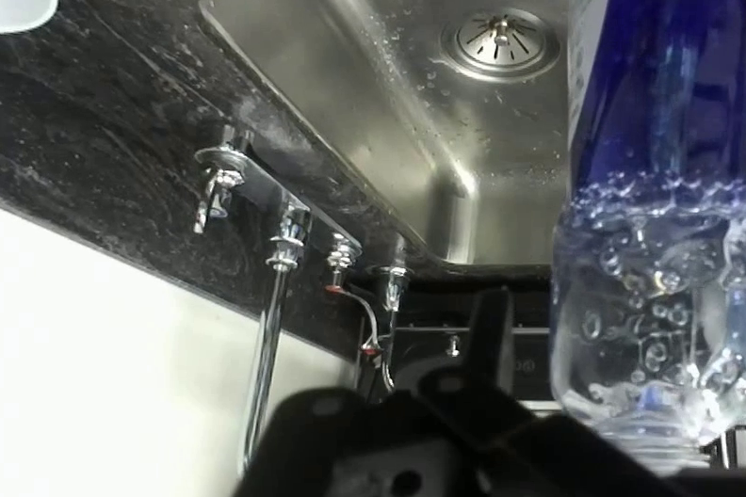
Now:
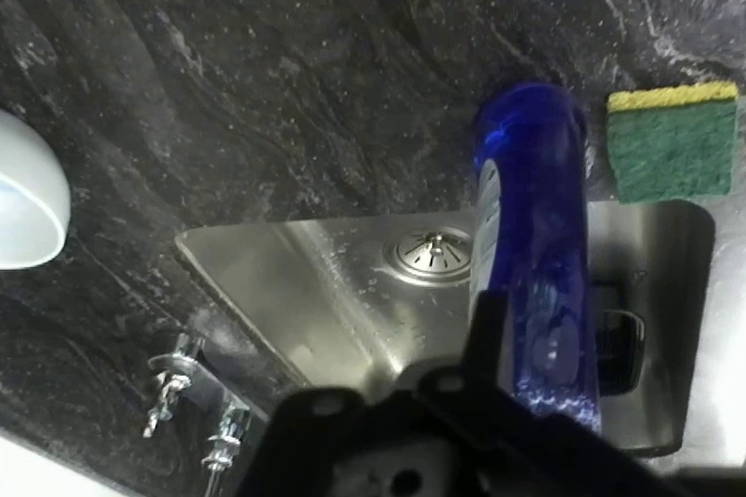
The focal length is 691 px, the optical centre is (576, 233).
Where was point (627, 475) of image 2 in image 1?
on the gripper
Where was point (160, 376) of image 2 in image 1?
[208, 170]
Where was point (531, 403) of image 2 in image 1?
[668, 189]
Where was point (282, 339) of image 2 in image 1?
[338, 136]
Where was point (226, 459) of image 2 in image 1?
[291, 260]
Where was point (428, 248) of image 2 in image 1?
[492, 37]
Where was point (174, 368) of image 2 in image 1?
[223, 163]
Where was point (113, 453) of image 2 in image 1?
[174, 251]
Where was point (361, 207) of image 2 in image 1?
out of view
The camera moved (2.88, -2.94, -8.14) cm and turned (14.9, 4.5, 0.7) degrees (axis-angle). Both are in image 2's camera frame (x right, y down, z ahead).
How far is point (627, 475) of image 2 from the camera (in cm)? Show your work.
Same point in image 1: it moves with the camera, so can't triangulate
Depth by eye ≈ 8.7 cm
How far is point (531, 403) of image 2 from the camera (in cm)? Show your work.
Same point in image 1: (668, 189)
Lens distortion: small
Corrected for the turn = (668, 189) rotated by (-14.9, -4.5, -0.7) degrees = (615, 369)
Shift in x = 615 - 531 = 84 px
Pixels from centre = 615 - 576 = 39 px
Depth = (focal length * move right - pixels from centre * move ahead) / shift = (691 * 2.88 - 39 * (-8.14)) / 84 = (1990.08 - (-317.46)) / 84 = 2307.54 / 84 = 27.5 cm
